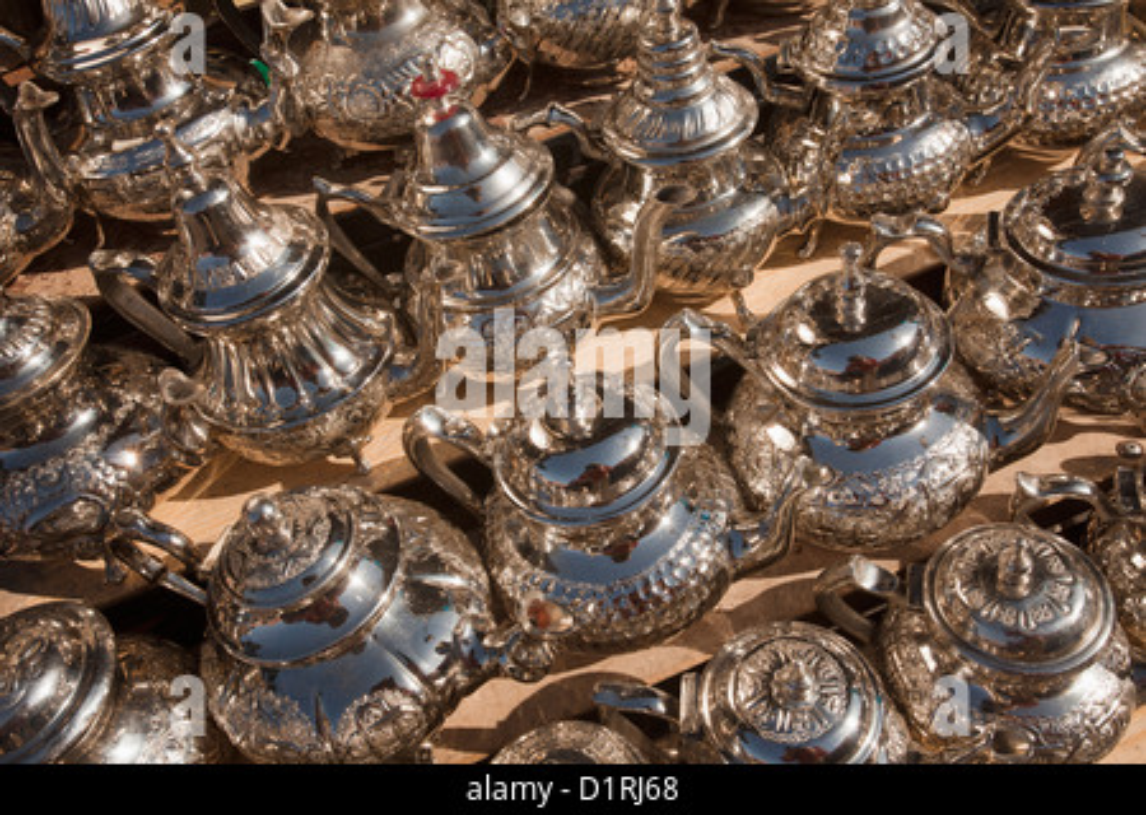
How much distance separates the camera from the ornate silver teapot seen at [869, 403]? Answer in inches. 34 inches
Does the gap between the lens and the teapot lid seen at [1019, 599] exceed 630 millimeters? yep
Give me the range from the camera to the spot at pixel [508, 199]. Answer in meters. 0.92 meters
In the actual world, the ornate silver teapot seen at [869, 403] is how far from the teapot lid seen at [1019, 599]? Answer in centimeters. 14 centimeters
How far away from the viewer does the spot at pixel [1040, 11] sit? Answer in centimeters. 110 centimeters
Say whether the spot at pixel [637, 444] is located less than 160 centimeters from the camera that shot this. yep
